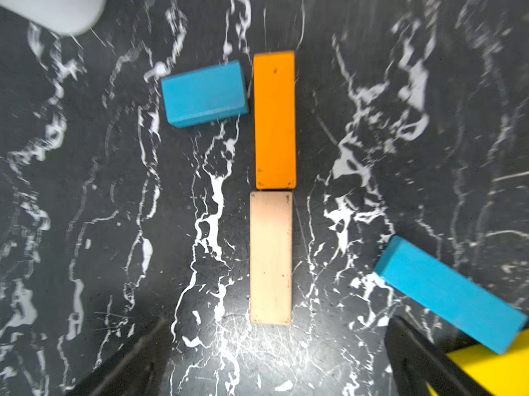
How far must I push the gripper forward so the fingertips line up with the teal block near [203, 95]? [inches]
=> around 4.9 inches
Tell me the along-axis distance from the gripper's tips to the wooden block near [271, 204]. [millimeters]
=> around 87 millimeters
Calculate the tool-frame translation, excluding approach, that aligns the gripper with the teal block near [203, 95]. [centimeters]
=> left by 6.0 centimeters, up by 7.9 centimeters
